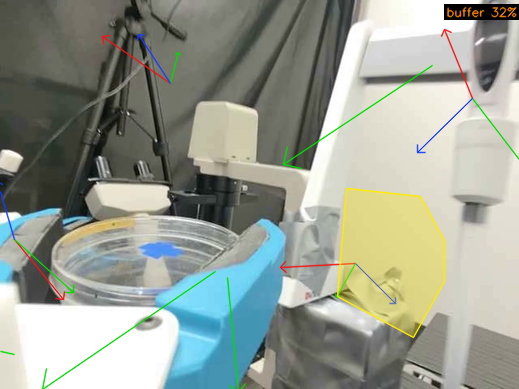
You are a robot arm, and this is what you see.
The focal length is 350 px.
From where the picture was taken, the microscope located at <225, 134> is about 16.3 inches away.
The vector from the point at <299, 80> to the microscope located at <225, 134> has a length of 38.7 inches.
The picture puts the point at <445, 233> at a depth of 39.7 inches.
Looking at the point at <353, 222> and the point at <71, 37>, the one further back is the point at <353, 222>.
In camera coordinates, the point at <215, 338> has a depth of 2.8 inches.
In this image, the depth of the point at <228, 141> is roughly 16.4 inches.
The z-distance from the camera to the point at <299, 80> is 51.7 inches.
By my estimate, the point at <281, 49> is 47.7 inches from the camera.
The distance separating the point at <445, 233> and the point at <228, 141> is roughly 32.6 inches.
